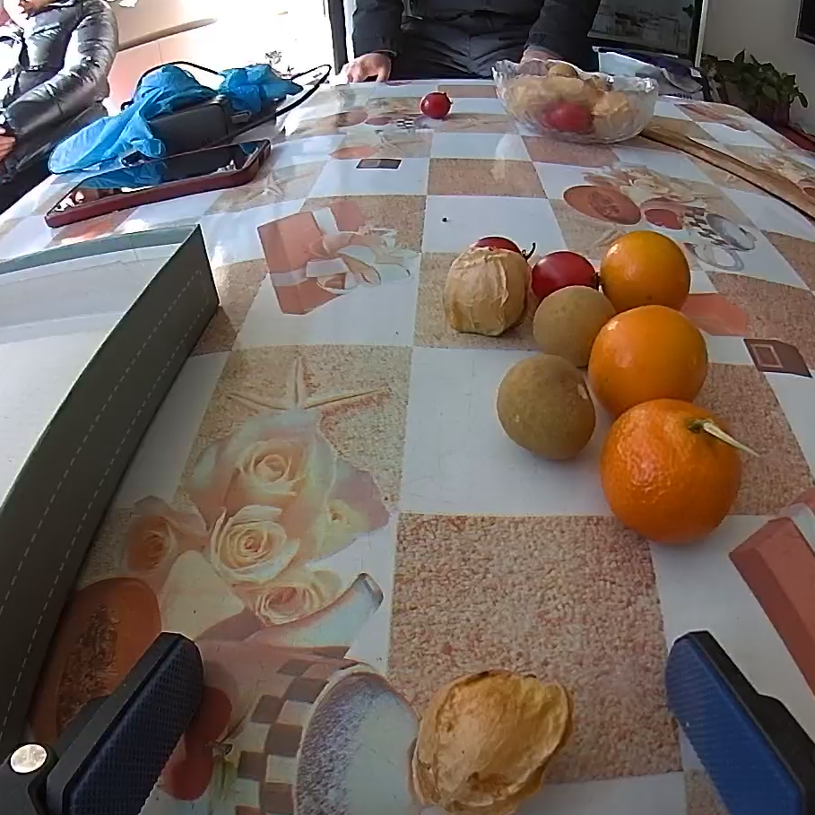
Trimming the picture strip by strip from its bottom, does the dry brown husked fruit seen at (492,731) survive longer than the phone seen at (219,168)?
no
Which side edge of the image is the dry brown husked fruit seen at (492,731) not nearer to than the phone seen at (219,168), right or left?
left
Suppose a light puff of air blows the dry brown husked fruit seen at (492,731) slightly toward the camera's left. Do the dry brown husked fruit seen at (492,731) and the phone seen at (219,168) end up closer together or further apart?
closer together
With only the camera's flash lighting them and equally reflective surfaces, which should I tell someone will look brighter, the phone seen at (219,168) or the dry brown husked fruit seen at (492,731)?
the dry brown husked fruit
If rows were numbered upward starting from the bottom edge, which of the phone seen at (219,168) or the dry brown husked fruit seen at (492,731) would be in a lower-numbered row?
the dry brown husked fruit
